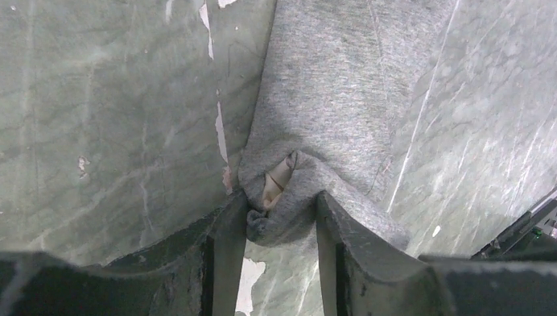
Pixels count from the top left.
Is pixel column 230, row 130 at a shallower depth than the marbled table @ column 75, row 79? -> nope
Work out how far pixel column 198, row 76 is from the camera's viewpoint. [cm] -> 12.4 cm
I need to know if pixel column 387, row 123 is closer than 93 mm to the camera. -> nope
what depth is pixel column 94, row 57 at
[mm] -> 105 mm
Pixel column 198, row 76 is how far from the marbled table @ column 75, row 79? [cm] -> 3.8 cm
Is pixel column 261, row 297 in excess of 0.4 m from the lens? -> nope
